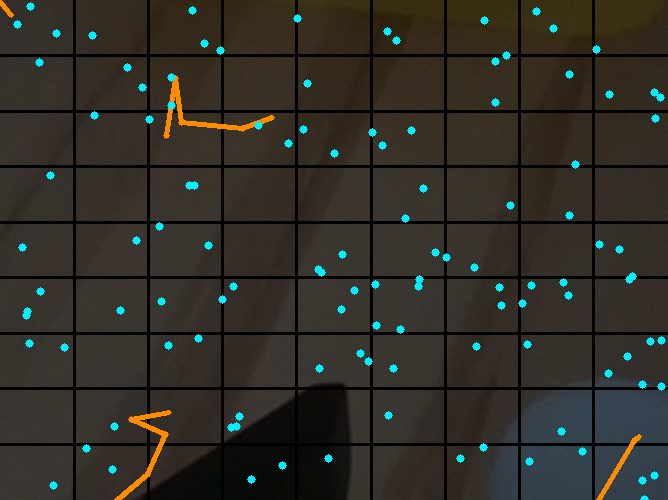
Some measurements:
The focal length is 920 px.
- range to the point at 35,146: 24 cm
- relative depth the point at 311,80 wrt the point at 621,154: 3 cm
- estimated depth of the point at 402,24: 24 cm
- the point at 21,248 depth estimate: 22 cm
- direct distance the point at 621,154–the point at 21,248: 13 cm
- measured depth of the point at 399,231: 20 cm
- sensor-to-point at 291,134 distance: 22 cm
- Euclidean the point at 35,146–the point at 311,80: 7 cm
